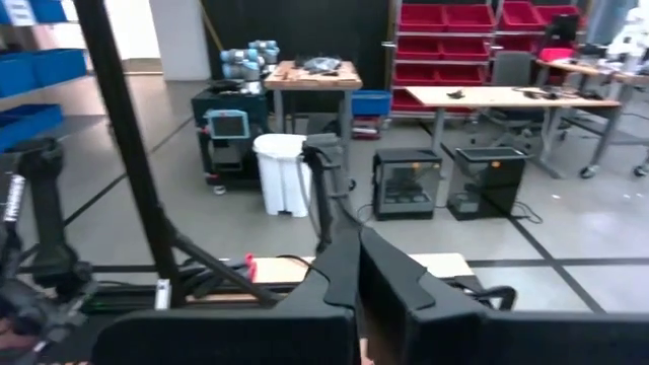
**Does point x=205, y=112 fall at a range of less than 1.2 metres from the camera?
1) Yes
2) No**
2

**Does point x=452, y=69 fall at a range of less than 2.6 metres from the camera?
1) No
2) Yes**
1

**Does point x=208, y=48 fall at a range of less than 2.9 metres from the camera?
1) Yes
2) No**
2

